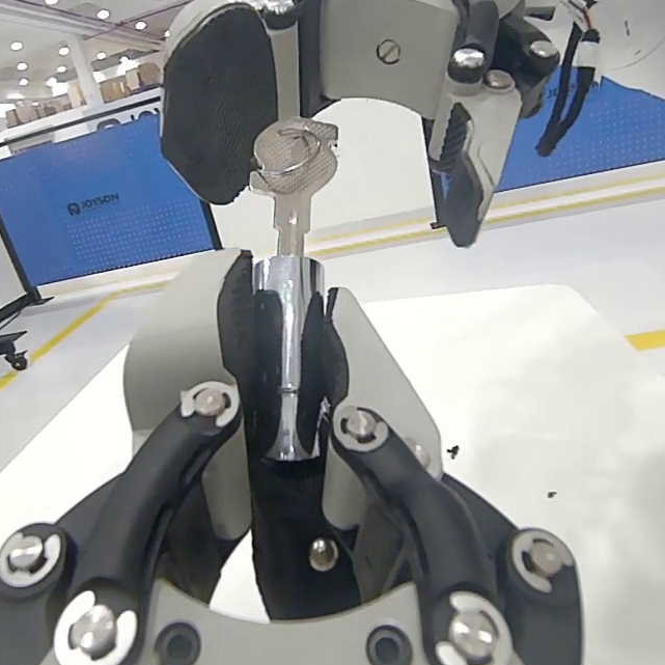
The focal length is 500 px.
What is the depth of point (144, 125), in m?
3.135
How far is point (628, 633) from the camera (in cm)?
22.7
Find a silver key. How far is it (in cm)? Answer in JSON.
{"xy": [296, 151], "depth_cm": 14.3}
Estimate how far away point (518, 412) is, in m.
0.402
